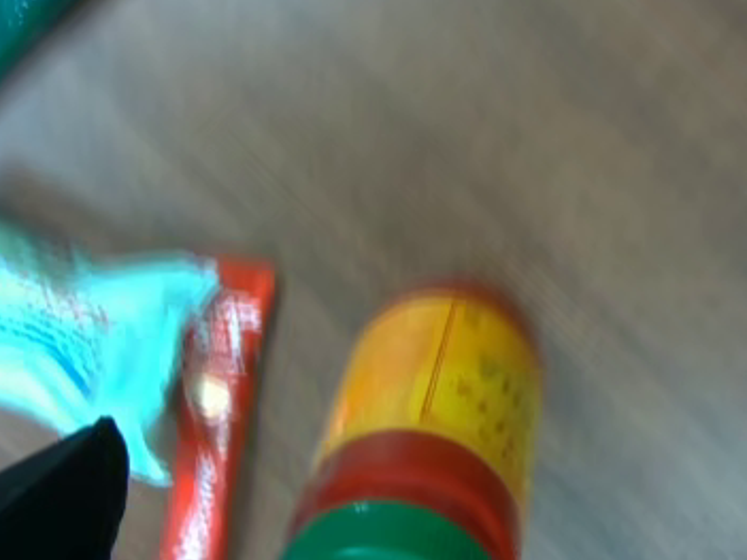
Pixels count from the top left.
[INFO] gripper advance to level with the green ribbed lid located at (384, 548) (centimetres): 2.2
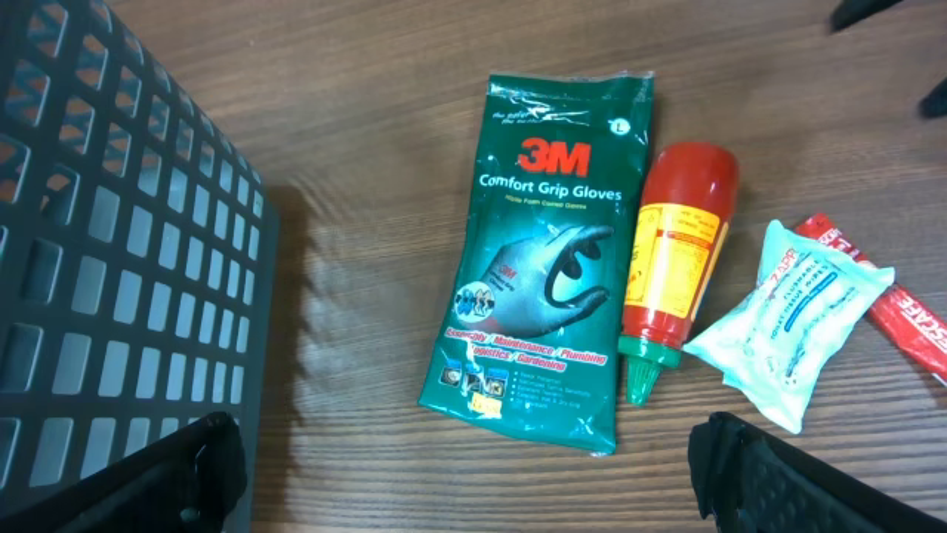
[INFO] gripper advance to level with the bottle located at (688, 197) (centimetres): 22.9
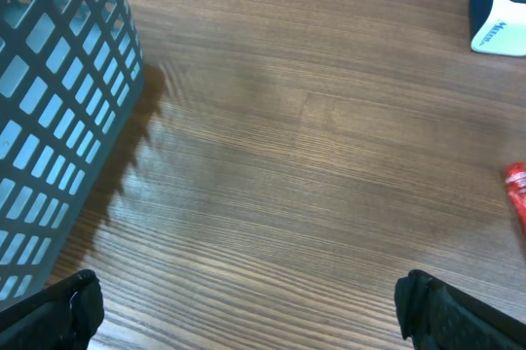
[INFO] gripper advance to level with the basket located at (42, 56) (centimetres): 16.2
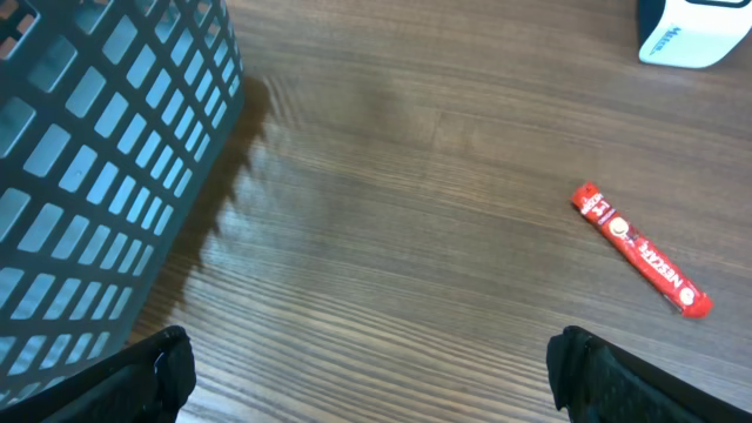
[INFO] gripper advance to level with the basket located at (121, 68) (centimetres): 16.2
